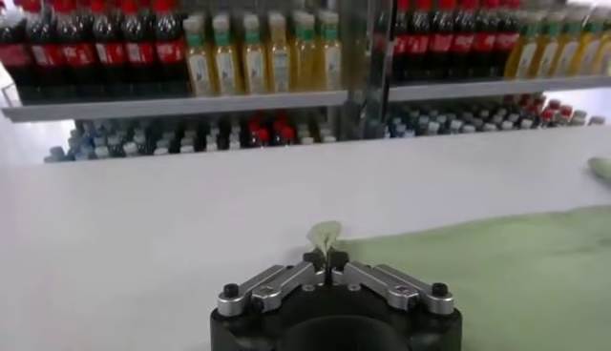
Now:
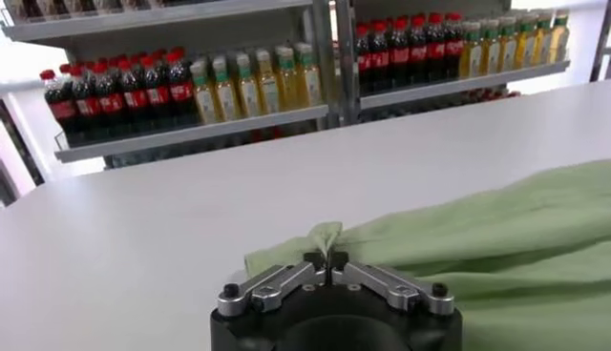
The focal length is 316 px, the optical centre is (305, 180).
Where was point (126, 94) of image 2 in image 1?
[98, 46]
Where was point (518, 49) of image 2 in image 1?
[578, 52]
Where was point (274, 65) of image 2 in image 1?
[289, 33]
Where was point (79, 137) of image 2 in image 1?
[35, 93]
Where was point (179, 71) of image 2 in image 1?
[170, 24]
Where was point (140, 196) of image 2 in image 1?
[63, 233]
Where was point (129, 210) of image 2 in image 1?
[31, 268]
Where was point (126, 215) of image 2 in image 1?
[21, 280]
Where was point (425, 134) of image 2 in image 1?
[515, 174]
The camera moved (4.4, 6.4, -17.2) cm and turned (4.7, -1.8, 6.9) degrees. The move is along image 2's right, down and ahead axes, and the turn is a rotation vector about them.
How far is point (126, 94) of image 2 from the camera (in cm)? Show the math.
In image 1: (98, 46)
Lens distortion: small
Corrected for the turn = (98, 46) rotated by (-4.7, 1.8, -6.9) degrees = (105, 102)
Shift in x = 105 - 126 = -21 px
Pixels from centre = 105 - 305 = -200 px
Depth = (focal length · move right - pixels from centre · move ahead) / shift = (316 · 4.4 - (-200) · (-17.2)) / (-21) = (1390.4 - 3440) / (-21) = -2049.6 / (-21) = 97.6 cm
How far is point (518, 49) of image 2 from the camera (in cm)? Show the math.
In image 1: (578, 52)
Lens distortion: small
Corrected for the turn = (578, 52) rotated by (-4.7, 1.8, -6.9) degrees = (570, 46)
Shift in x = 570 - 518 = 52 px
Pixels from centre = 570 - 305 = 265 px
Depth = (focal length · move right - pixels from centre · move ahead) / shift = (316 · 4.4 - 265 · (-17.2)) / 52 = (1390.4 - (-4558)) / 52 = 5948.4 / 52 = 114.4 cm
